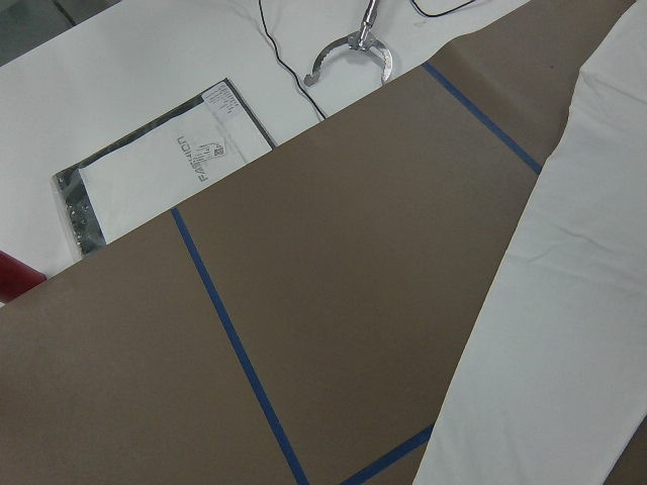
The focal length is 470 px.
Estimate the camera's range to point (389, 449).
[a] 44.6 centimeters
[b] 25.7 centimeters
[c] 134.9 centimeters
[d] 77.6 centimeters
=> [a] 44.6 centimeters
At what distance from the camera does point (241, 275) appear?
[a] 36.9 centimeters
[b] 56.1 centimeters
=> [b] 56.1 centimeters
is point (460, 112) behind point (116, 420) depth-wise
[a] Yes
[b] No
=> [a] Yes
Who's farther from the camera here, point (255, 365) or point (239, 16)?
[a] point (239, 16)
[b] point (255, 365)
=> [a] point (239, 16)
